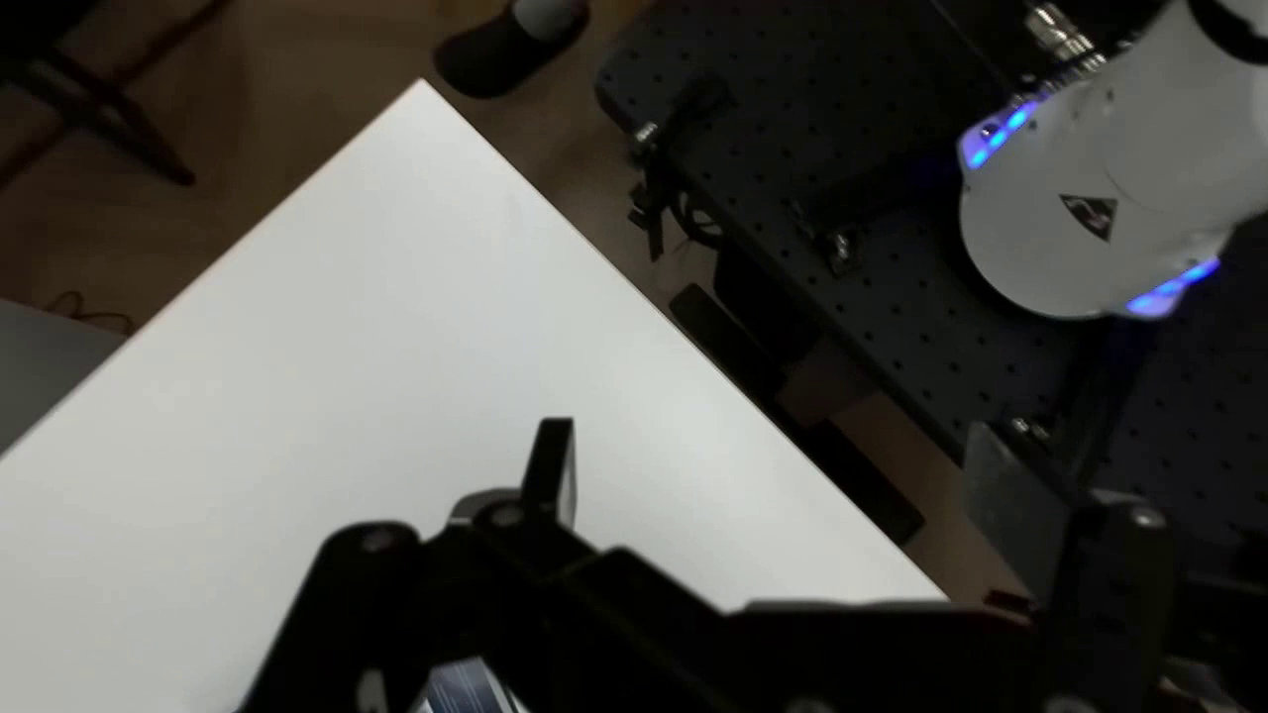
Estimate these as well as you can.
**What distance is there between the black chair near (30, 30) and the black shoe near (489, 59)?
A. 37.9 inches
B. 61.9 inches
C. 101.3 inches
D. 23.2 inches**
A.

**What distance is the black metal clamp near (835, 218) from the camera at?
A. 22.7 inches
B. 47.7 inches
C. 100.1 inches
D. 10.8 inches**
A.

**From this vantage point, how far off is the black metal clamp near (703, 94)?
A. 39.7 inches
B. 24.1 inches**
B.

